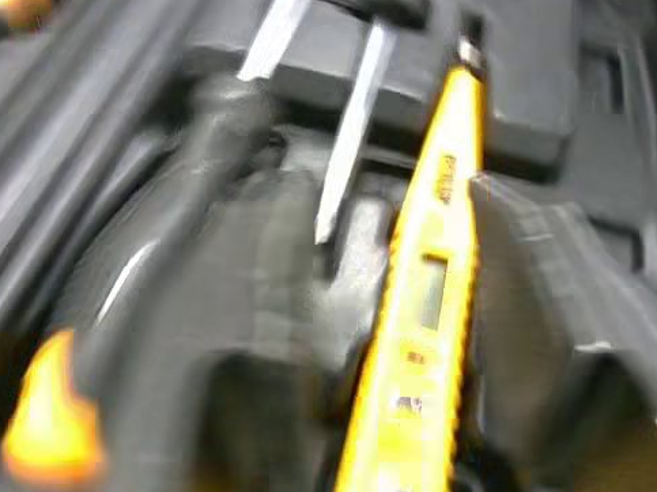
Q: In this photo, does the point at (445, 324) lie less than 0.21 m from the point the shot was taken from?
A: yes
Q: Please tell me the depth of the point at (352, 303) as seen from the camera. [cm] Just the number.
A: 10.4
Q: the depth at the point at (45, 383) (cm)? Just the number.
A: 6.9
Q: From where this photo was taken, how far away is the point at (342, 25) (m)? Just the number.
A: 0.142
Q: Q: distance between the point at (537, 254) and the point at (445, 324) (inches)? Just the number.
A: 1.3
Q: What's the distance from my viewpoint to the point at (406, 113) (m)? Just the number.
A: 0.130
